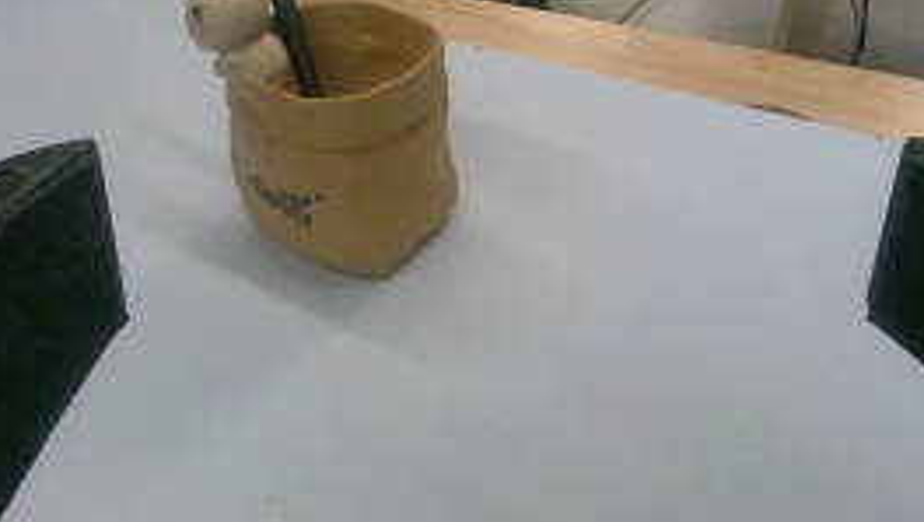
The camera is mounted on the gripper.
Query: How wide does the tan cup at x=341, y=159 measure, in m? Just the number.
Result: 0.076
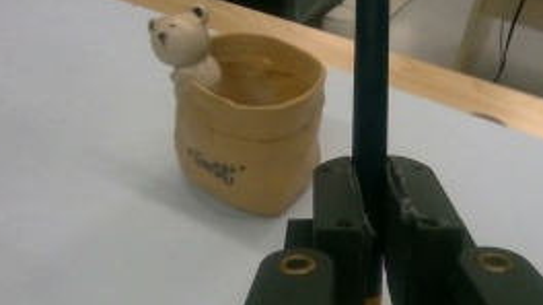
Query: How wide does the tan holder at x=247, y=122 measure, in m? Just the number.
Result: 0.073
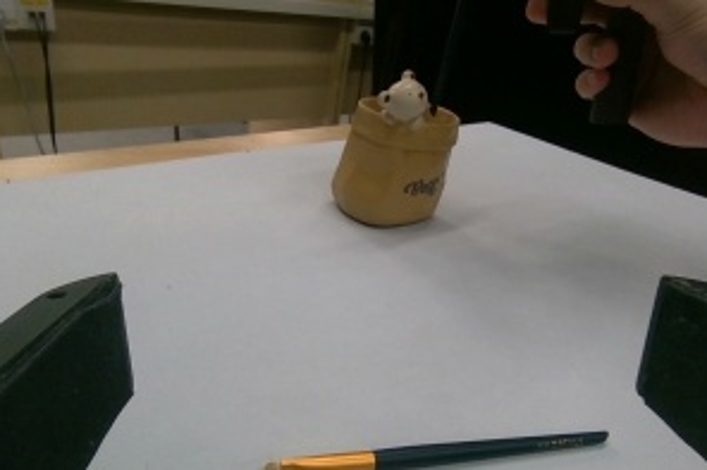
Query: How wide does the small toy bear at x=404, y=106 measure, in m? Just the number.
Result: 0.031
